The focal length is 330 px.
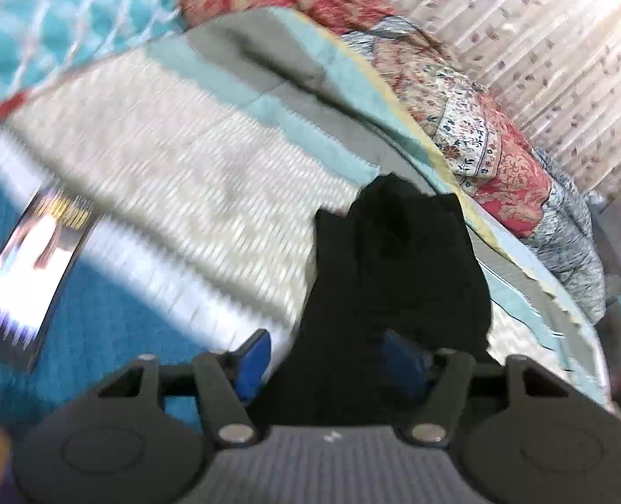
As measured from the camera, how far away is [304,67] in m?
0.569

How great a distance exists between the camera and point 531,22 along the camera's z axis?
79.1cm

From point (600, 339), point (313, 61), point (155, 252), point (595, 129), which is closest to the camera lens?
point (155, 252)

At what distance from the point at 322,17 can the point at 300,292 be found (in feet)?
2.454

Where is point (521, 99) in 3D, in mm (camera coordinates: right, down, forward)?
(859, -646, 1032)

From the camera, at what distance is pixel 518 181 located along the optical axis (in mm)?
662

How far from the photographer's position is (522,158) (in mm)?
672

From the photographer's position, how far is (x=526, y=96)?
1.012 metres

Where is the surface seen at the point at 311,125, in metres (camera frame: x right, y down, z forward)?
(-0.001, -0.215, 0.526)

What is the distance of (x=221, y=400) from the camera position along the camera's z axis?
0.071m

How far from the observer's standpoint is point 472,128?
25.15 inches

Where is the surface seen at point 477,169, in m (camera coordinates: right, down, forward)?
(0.372, -0.189, 0.645)

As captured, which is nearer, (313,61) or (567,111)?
(313,61)

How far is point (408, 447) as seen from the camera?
0.052 metres

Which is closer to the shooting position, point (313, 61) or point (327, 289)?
point (327, 289)

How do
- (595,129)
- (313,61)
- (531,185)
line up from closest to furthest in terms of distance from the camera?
(313,61) < (531,185) < (595,129)

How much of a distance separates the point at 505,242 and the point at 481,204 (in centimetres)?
10.9

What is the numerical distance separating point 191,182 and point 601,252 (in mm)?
1459

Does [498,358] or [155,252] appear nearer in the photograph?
[155,252]

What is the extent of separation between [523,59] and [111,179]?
1.396 meters

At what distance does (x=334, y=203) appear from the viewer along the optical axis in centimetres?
42.3

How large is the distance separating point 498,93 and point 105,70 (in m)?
1.334

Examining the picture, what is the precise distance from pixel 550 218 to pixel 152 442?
38.13 inches
